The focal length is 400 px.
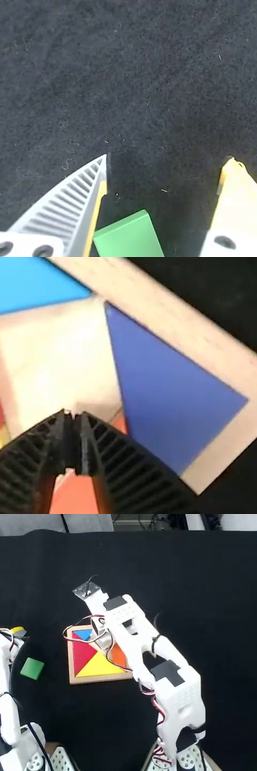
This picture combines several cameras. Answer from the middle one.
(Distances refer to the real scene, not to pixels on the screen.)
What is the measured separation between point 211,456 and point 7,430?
0.061 metres

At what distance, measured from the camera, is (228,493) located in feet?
0.446

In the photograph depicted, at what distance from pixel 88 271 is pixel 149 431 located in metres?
0.048

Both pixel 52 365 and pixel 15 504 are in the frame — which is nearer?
pixel 15 504

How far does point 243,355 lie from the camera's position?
109 millimetres

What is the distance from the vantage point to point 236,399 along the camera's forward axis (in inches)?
4.49

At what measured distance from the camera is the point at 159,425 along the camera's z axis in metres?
0.117

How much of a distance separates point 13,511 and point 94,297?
0.182ft

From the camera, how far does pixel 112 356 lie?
111 millimetres

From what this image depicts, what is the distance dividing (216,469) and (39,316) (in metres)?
0.068

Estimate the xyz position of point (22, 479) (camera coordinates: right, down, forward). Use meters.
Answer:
(-0.026, 0.023, 0.097)

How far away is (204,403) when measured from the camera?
0.375 feet

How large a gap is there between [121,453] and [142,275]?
4.6 centimetres

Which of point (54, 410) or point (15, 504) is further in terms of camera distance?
point (54, 410)

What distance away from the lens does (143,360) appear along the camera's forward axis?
10.9 centimetres

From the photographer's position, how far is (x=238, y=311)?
4.31 inches

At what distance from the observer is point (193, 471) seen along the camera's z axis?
0.123m

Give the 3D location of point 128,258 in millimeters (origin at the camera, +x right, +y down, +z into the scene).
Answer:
(0, -32, 102)

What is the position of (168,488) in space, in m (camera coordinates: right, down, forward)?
(0.009, 0.024, 0.098)

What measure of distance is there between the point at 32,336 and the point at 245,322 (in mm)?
58
